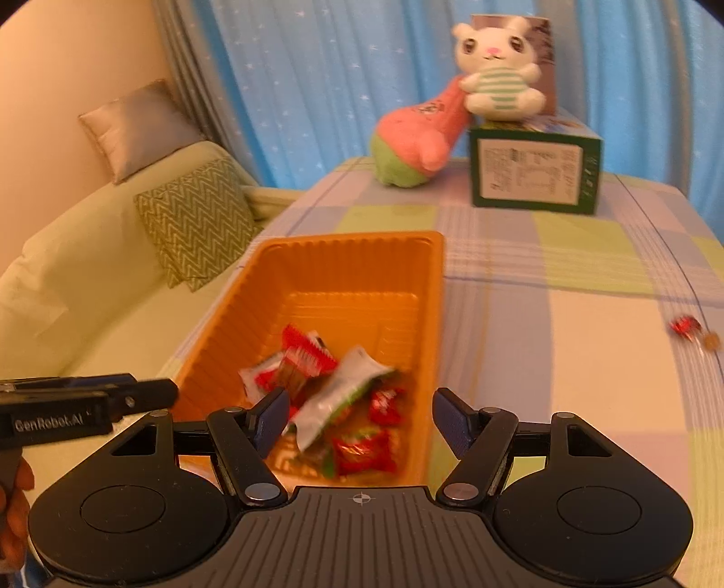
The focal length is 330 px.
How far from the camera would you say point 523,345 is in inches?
11.64

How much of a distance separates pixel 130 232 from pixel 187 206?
0.248 meters

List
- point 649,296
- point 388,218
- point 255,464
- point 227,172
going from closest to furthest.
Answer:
point 255,464 → point 649,296 → point 388,218 → point 227,172

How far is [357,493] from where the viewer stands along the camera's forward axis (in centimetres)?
5.7

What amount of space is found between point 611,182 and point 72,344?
1.646m

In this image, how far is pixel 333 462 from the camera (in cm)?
23.4

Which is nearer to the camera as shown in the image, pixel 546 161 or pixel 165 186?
pixel 546 161

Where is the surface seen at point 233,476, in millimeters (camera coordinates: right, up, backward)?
(-26, -34, -61)

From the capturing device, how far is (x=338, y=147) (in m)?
1.060

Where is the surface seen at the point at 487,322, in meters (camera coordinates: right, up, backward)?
(0.127, -0.010, -0.325)

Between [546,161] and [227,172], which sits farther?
[227,172]

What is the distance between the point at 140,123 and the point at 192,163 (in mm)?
313

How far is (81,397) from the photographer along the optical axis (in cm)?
11.3

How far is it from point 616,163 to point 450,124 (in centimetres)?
47.0

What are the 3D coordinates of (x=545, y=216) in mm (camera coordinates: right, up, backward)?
(276, 143, -437)

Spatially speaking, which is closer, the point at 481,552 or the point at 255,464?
the point at 481,552

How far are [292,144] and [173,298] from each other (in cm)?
73.2

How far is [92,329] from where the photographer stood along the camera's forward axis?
3.209 feet

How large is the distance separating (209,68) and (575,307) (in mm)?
1475

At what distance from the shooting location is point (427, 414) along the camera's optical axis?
200mm

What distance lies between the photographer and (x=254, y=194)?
4.073ft

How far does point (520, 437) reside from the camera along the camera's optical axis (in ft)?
0.261

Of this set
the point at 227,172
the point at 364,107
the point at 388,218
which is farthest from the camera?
the point at 227,172
